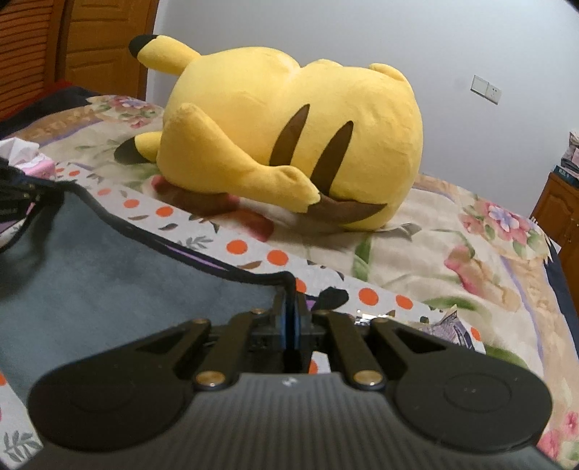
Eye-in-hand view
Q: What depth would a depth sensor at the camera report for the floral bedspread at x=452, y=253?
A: approx. 0.376m
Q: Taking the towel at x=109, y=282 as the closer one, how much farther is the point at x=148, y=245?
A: approx. 0.035m
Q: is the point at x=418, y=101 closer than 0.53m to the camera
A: nope
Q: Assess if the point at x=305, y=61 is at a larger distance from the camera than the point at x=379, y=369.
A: yep
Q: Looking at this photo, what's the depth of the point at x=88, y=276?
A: approx. 0.161m
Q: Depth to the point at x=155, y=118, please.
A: approx. 0.611m
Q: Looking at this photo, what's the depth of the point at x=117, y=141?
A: approx. 0.470m
